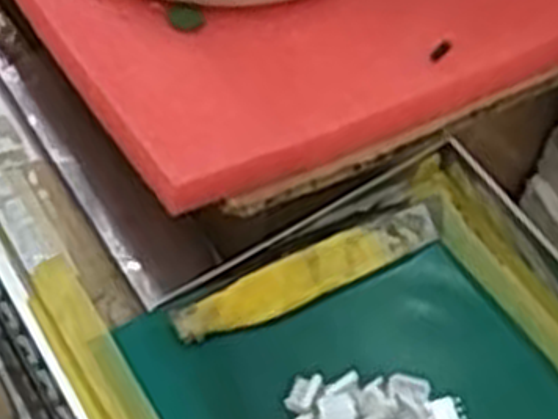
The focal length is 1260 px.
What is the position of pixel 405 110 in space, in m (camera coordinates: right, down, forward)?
(0.056, -0.044, 0.565)

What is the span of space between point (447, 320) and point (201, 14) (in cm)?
18.1

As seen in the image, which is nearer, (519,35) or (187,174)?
(187,174)

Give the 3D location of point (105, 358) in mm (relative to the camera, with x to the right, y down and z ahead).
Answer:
(-70, 60, 505)

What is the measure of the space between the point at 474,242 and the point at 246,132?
0.113 metres

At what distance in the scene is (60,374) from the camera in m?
0.515

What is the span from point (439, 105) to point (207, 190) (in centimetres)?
11.9

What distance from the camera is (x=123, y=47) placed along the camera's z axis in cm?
57.1

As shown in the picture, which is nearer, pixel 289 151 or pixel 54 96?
pixel 289 151

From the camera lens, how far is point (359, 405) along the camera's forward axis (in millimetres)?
495

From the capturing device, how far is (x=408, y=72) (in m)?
0.572

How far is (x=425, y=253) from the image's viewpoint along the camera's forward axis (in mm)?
559

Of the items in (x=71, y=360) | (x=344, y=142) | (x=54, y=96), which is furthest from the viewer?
(x=54, y=96)

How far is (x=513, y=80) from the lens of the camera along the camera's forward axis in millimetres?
592

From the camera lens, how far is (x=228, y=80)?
56.3 cm

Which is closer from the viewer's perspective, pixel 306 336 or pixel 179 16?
pixel 306 336

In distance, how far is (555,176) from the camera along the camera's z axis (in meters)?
0.668

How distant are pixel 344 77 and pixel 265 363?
13.9cm

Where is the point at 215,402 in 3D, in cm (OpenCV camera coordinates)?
(-2.5, 7.6, 50.0)

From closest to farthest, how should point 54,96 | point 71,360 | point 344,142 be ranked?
point 71,360 < point 344,142 < point 54,96

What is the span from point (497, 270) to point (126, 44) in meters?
0.194

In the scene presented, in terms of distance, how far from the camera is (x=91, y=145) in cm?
69.7

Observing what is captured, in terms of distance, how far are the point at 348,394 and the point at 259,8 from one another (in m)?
0.197
